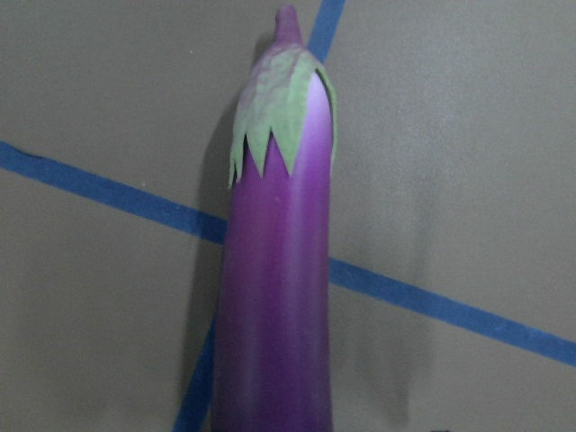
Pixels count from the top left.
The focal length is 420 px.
Depth reading at the spot at pixel (156, 117) (millimeters)?
Answer: 168 millimeters
depth from camera for the spot at pixel (514, 327)
Give it in millimeters.
Answer: 174 millimeters
am i right that the spot at pixel (327, 98) is further from camera than the spot at pixel (541, 291)
Answer: no
how far away is the spot at pixel (404, 262) from the camera in this shot
Give it in millimeters.
Answer: 172 millimeters
Looking at this photo, what's the depth of the spot at pixel (151, 139) (millimeters)?
Answer: 167 millimeters
